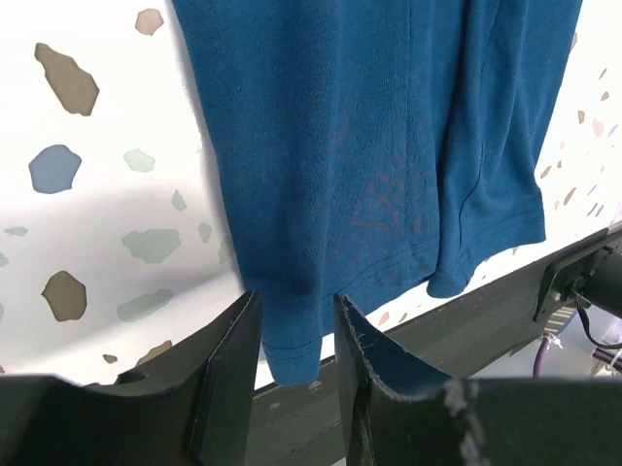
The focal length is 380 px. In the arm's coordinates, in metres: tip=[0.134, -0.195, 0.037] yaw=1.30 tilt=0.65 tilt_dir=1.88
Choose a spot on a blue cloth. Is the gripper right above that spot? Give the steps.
Blue cloth: at (376, 126)
Where the gripper would land: (269, 270)
Gap right in the picture ≈ 0.054 m
Gap up in the picture ≈ 0.056 m
Picture right, in the arm's axes = (cos(yaw), sin(yaw)) = (cos(1.30), sin(1.30)) = (0.267, 0.964)
Picture up, in the arm's axes = (-sin(yaw), cos(yaw)) = (-0.964, 0.267)
Move = gap right × picture right + gap up × picture up = 0.054 × (0.267, 0.964) + 0.056 × (-0.964, 0.267) = (-0.040, 0.067) m
Goal = tip + move = (0.134, -0.195) + (-0.040, 0.067) = (0.094, -0.128) m
Distance to move = √((-0.040)² + 0.067²) = 0.078 m
Lined up (within 0.02 m)? 0.078 ≥ 0.02, so no
